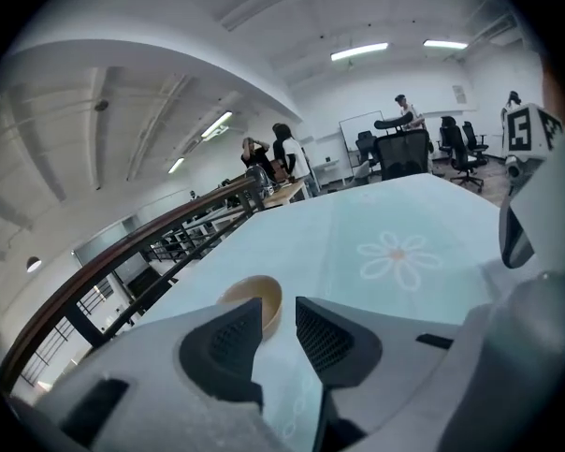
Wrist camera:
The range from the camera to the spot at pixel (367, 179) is 1.10m.
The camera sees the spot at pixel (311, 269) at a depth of 0.28m.
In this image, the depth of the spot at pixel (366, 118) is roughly 2.94m.
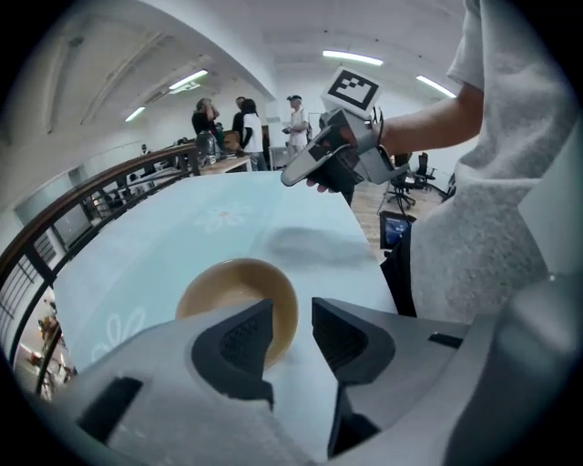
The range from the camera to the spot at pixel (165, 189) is 0.60m.
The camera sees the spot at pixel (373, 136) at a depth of 0.14m.
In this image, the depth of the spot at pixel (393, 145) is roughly 0.17m.
